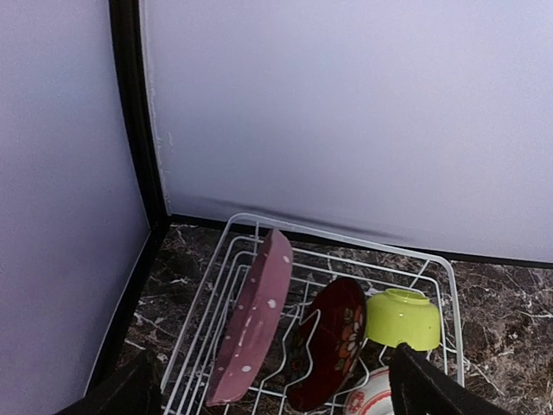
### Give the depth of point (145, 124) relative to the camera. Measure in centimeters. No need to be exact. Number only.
41

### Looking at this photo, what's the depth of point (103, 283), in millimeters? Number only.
385

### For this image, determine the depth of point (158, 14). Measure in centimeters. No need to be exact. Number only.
30

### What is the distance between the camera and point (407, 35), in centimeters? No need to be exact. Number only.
29

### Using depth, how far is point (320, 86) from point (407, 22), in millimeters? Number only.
141

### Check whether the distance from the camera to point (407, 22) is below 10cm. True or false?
False

